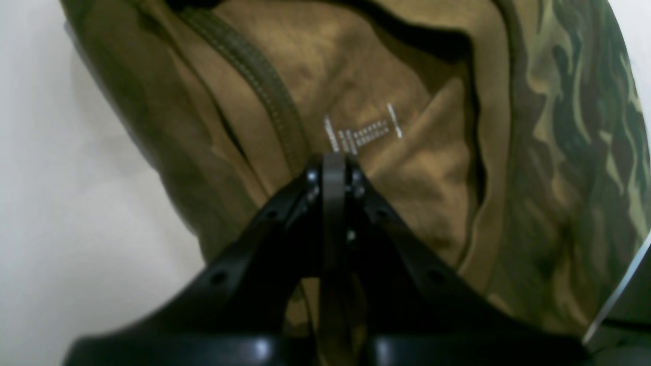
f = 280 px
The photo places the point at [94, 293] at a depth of 98 mm.
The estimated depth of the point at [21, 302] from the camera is 92 mm.
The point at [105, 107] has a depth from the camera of 103 mm.
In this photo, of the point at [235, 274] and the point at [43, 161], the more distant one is the point at [43, 161].
